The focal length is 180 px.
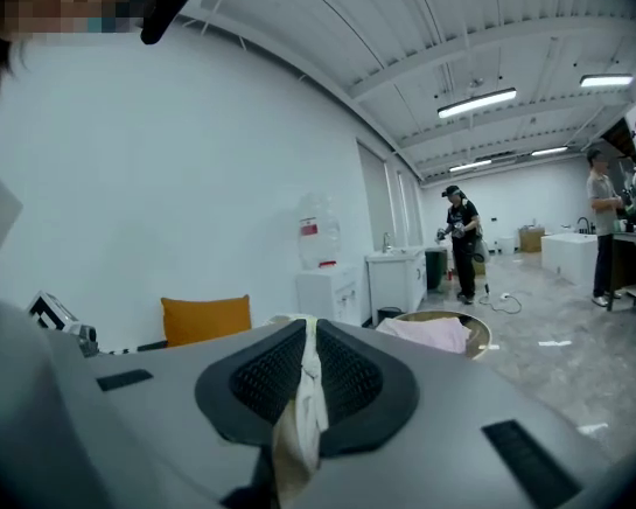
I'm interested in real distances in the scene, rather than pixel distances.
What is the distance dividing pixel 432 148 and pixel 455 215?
2.531 m

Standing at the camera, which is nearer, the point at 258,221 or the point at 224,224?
the point at 224,224

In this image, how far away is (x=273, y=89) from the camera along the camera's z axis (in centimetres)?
107.1

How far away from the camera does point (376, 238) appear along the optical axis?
2.392m

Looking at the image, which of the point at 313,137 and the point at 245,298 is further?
the point at 313,137

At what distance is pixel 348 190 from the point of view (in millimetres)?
1745

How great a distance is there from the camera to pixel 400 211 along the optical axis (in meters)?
3.416

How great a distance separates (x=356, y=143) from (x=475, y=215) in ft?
5.935

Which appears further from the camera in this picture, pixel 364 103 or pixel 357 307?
pixel 364 103

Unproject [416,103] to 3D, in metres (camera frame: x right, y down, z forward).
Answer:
(1.494, -2.206, 1.884)

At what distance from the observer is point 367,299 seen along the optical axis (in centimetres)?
185.7

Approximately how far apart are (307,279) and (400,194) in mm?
3413

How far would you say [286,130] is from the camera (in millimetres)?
1163

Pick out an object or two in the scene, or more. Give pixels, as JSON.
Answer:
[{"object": "ribbed ceiling", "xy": [325, 14]}]

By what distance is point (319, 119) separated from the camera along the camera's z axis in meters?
1.478

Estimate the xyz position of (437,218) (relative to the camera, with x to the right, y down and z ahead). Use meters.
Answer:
(3.351, -0.937, 4.368)

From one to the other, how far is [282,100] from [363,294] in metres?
1.978

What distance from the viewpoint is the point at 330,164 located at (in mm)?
1554
